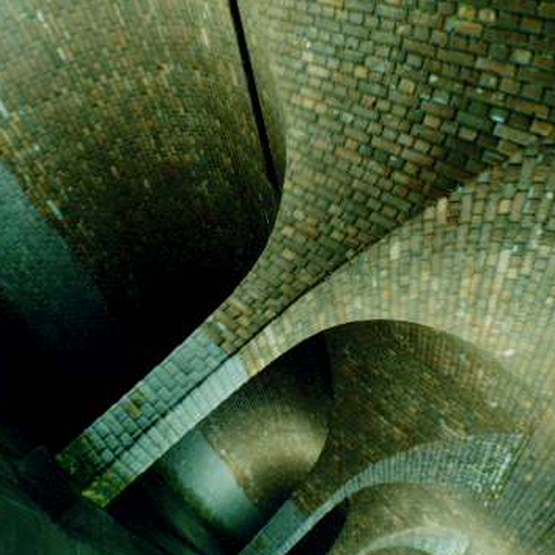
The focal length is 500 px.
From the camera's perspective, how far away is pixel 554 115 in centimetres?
351

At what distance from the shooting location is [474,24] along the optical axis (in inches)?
146

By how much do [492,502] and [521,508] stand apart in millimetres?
958

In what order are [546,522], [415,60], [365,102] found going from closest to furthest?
[415,60], [365,102], [546,522]

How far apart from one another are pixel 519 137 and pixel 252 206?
477 centimetres

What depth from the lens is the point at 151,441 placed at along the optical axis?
399cm

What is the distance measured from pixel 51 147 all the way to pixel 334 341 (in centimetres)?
536

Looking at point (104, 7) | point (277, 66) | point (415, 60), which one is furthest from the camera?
point (104, 7)

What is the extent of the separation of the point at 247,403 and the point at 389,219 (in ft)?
35.7

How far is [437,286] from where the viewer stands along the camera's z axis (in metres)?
4.87

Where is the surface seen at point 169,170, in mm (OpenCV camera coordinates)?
(-1759, -1681, 8237)

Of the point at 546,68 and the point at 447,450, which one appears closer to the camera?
the point at 546,68

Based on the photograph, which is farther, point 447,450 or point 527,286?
point 447,450

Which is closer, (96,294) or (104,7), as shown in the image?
(104,7)

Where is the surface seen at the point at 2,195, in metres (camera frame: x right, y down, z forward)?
(-3.97, -1.15, 7.24)

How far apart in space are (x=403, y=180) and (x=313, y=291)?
3.86 ft

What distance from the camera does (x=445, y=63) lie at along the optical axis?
394cm

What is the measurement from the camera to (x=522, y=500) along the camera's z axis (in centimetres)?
749

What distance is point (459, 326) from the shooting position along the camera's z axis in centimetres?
532

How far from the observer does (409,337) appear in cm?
716

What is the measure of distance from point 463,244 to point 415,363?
3.44 metres

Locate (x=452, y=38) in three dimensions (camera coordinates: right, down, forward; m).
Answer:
(1.25, -1.69, 3.85)

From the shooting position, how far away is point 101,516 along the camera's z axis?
3.81m
